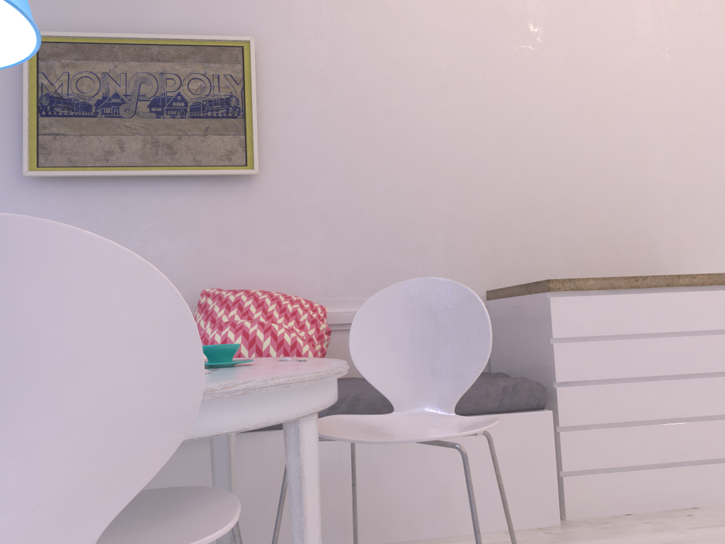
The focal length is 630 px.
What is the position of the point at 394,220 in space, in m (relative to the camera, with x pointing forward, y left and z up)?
(2.91, -0.15, 0.24)

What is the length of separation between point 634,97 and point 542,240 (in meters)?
0.89

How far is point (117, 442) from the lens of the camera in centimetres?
72

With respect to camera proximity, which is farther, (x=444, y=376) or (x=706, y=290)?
(x=706, y=290)

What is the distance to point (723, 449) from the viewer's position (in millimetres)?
2298

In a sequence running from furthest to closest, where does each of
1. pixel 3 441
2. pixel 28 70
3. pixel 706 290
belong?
pixel 28 70
pixel 706 290
pixel 3 441

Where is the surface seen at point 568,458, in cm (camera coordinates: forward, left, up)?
(221, -72, -66)

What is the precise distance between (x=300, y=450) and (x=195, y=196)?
192cm

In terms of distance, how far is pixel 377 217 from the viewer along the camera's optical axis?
2.90m

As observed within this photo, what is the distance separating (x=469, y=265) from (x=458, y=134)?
2.05ft

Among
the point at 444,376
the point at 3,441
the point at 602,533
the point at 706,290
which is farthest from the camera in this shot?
the point at 706,290

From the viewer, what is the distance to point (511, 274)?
2.97m

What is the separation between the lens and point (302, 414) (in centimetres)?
109

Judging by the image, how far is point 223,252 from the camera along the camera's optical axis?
109 inches

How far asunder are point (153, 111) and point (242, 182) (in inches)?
18.9

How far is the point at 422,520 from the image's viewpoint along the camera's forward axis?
6.76 feet

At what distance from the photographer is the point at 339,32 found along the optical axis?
296cm

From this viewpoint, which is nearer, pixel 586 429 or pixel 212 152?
pixel 586 429

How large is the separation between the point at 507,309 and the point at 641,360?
570mm

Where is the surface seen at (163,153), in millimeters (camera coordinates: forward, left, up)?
(2717, 862, 513)

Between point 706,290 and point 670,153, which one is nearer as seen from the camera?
point 706,290

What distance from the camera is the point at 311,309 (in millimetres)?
2591

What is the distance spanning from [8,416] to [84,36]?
8.15 feet
